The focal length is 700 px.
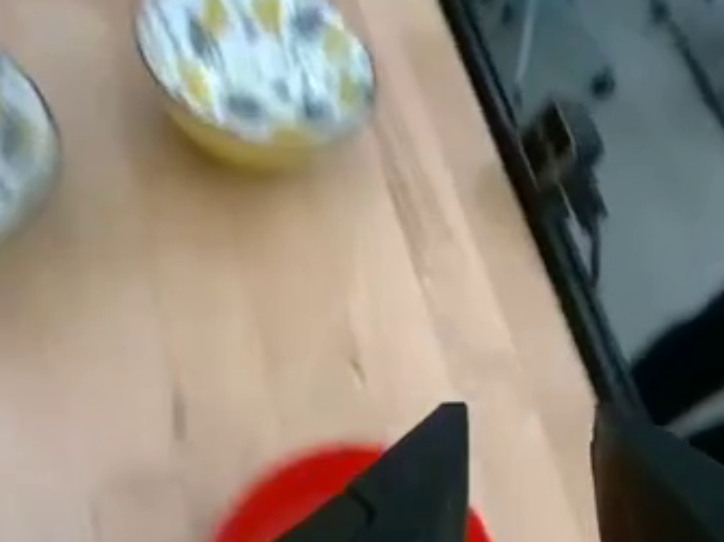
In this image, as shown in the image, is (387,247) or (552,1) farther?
(552,1)

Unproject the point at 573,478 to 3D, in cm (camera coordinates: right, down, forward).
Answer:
(12.4, 12.1, 39.2)

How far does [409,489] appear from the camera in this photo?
0.07 m

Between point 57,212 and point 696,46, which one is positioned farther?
point 696,46

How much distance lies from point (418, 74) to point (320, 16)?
110 millimetres

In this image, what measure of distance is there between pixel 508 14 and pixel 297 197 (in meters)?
1.71

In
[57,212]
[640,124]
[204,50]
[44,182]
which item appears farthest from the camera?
[640,124]

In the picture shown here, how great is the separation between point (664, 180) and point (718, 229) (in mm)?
201

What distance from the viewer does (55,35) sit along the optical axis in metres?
0.41

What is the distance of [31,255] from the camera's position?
34.2 centimetres

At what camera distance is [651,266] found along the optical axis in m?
1.65

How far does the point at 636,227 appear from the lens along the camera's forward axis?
1.70 m

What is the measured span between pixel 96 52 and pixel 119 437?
0.22 metres

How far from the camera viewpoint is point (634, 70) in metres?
2.04

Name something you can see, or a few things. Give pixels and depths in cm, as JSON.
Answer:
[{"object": "red bowl", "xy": [279, 499], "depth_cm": 30.8}]

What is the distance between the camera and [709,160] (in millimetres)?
1945

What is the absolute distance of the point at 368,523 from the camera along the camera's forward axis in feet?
0.21

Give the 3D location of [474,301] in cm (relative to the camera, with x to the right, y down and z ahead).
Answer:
(6.9, 1.9, 42.1)
